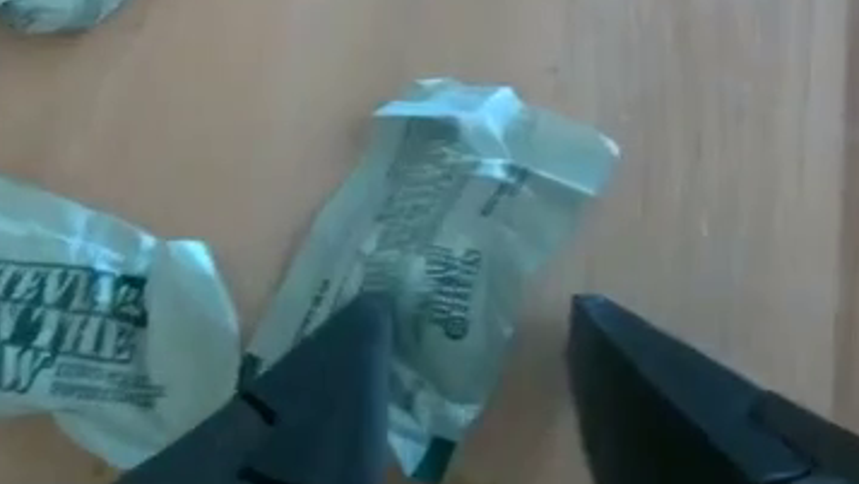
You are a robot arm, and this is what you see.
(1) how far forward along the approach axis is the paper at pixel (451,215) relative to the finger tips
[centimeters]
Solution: 1.0 cm
